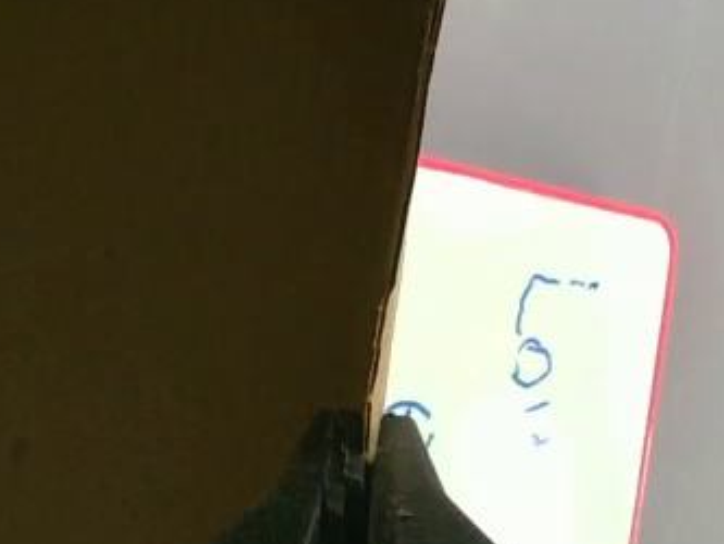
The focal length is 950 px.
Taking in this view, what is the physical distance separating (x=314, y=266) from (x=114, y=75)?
0.155 feet

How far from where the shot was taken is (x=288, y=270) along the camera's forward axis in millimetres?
165

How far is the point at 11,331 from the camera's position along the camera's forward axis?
173 millimetres

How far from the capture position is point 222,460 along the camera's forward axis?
0.17 meters

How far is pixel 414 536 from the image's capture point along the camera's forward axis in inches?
3.49

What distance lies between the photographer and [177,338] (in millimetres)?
169

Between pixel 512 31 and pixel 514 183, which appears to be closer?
pixel 514 183

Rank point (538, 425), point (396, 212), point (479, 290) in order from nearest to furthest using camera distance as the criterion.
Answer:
point (396, 212)
point (479, 290)
point (538, 425)

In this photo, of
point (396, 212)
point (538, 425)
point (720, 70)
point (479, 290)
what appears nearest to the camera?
point (396, 212)

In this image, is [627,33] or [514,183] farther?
[627,33]

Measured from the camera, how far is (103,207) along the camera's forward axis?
16.9cm

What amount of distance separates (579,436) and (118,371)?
0.40 metres

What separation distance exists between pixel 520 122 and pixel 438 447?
0.757 feet

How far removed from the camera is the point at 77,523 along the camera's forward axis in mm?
175

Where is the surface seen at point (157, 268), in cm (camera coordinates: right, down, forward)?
(-3.6, 0.0, 16.9)

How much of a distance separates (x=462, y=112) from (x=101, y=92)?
0.45m

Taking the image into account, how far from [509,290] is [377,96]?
0.34 metres

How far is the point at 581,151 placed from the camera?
595mm

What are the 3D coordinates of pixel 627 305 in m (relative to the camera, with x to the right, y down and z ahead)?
(0.155, 0.020, 0.545)

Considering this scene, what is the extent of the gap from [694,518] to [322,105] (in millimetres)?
571

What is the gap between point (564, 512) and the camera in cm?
53.0

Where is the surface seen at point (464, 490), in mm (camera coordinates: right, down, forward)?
(53, 113, 482)

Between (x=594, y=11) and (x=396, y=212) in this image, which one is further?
(x=594, y=11)
